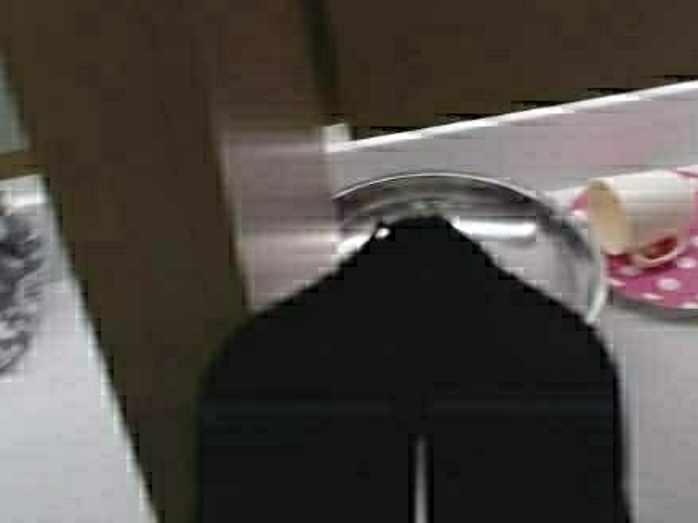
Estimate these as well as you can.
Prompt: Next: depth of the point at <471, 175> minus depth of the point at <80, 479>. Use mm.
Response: 144 mm

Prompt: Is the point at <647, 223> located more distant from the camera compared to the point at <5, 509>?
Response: yes

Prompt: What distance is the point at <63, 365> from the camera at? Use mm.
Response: 906 mm

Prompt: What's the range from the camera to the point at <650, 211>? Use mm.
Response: 923 mm

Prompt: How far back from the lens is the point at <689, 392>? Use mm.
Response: 816 mm

